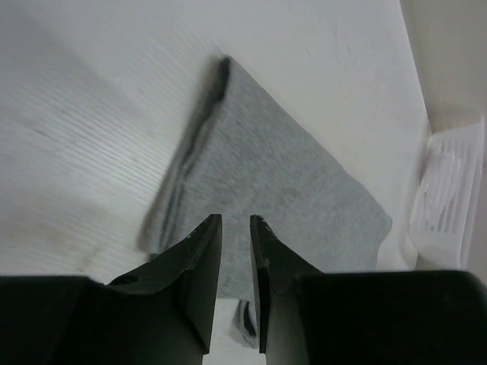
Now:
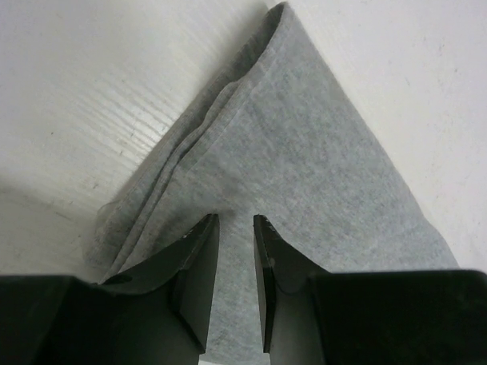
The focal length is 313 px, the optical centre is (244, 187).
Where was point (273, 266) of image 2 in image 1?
on the gripper
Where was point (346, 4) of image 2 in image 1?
out of view
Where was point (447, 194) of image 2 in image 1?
[353, 150]
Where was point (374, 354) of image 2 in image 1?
on the gripper
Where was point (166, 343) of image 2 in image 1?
on the gripper
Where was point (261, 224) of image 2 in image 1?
on the gripper
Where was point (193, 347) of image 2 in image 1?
on the gripper
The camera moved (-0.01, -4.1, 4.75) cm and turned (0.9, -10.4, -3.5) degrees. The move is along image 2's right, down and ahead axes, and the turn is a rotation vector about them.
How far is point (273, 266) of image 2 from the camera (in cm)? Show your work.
Same point in image 1: it moves with the camera, so can't triangulate
Depth by eye ≈ 8.4 cm
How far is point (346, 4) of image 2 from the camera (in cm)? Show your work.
Same point in image 1: out of view, so can't triangulate
Depth by eye ≈ 19.9 cm
